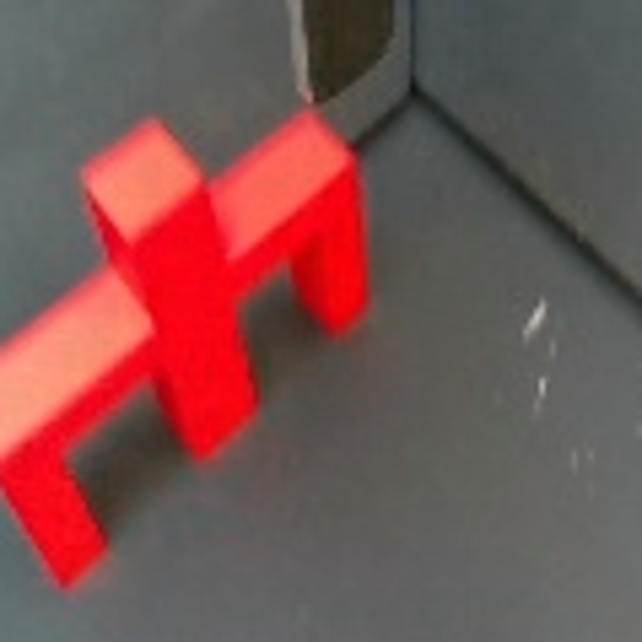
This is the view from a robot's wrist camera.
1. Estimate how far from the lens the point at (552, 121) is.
0.398 m
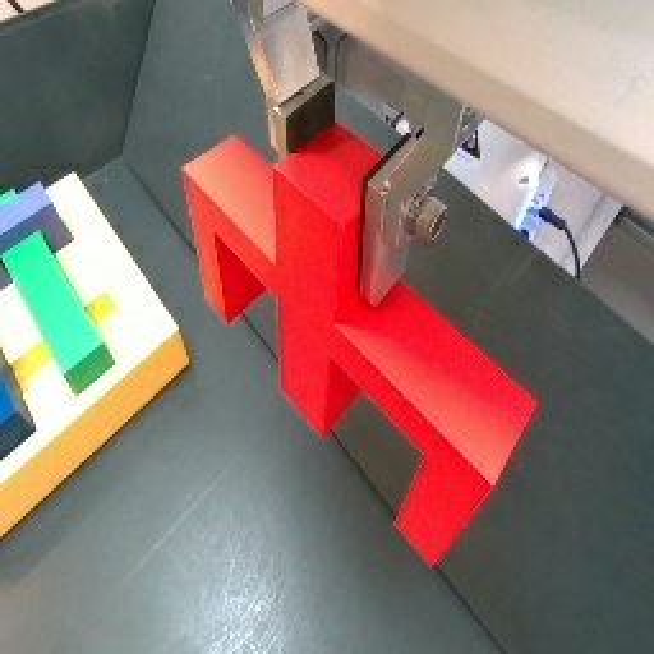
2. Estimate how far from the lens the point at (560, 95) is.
0.062 m
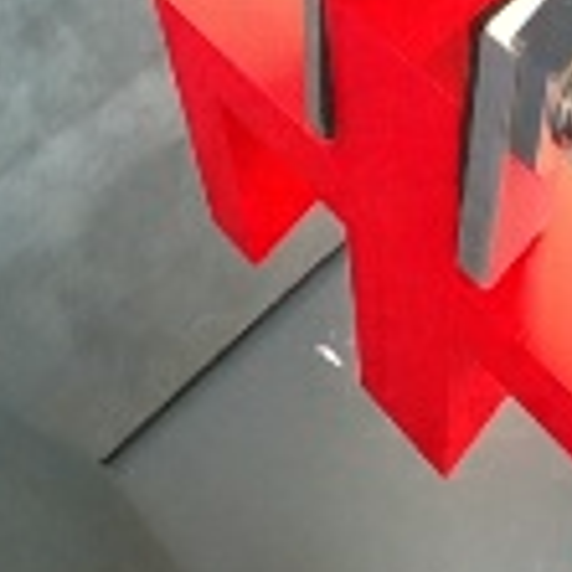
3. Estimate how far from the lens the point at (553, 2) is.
0.111 m
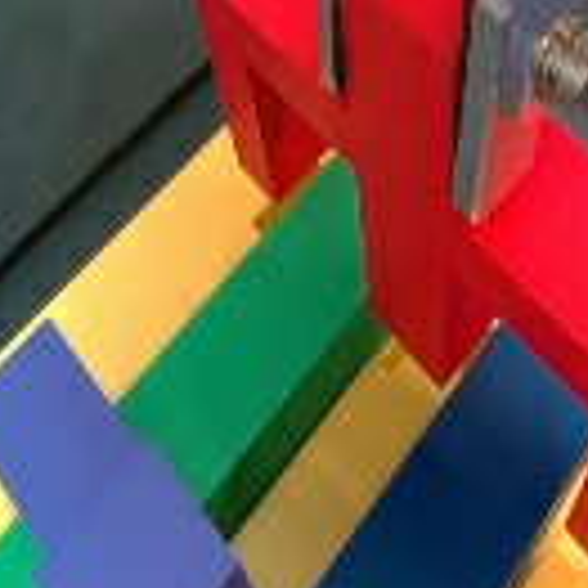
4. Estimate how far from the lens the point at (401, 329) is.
0.202 m
